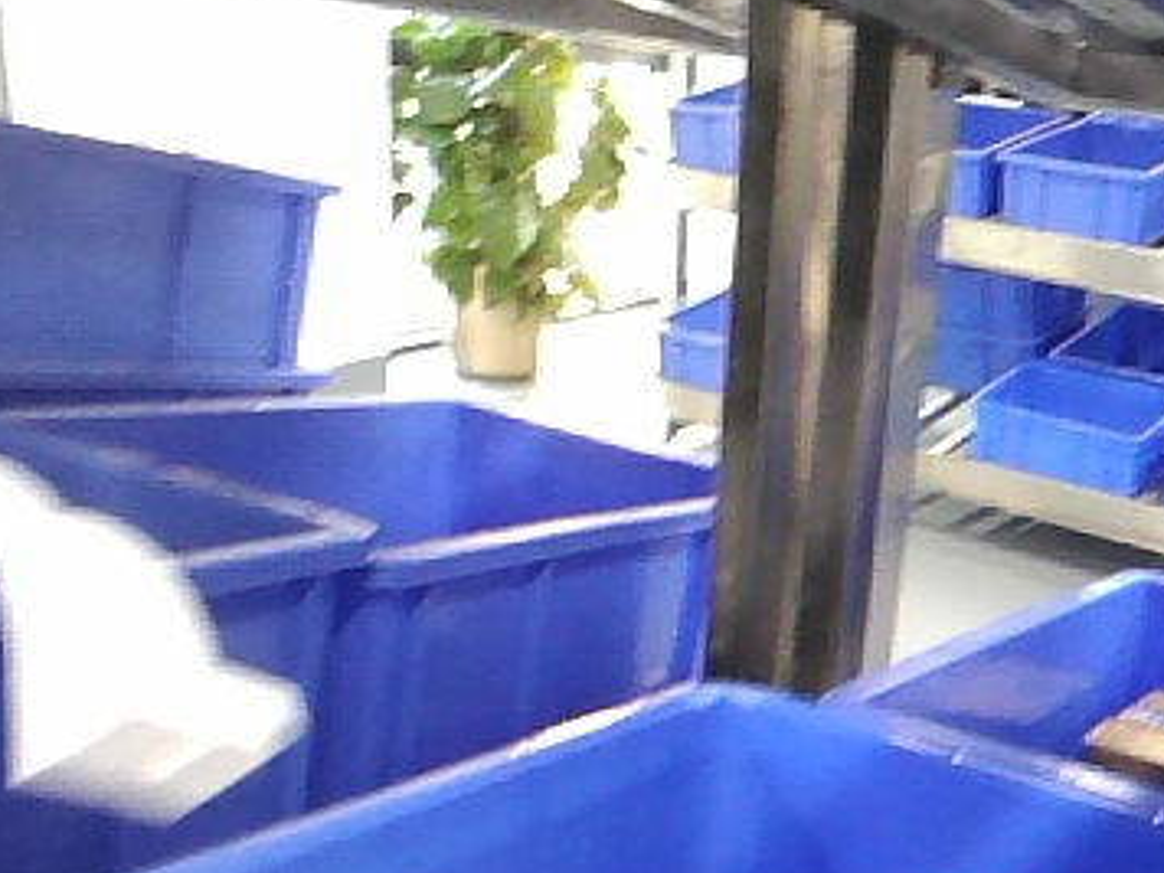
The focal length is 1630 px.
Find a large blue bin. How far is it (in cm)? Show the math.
Pixel: (31, 246)
Edge pixels: (96, 142), (96, 364)
Size in the image = 364 - 142 = 222 px
True size ≈ 15.7 cm
Depth = focal length × true size / size in the image = 1630 × 15.7 / 222 = 115.3 cm
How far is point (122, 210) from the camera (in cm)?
116.9
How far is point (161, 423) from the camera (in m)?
1.056
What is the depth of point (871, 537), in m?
1.005
